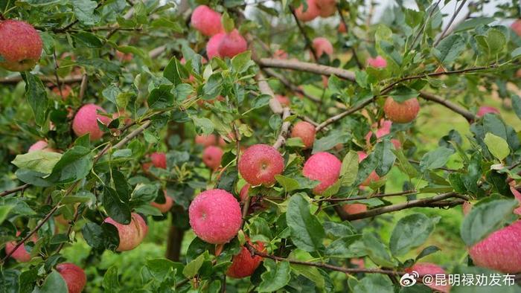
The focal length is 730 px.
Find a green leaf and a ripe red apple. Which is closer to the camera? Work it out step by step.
Green leaf: pixel (486, 219), depth ≈ 79.4 cm
Ripe red apple: pixel (215, 216), depth ≈ 102.2 cm
Depths: 79.4 < 102.2
Closer to the camera: green leaf
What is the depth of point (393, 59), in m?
1.171
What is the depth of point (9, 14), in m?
1.111
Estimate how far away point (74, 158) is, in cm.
100.8
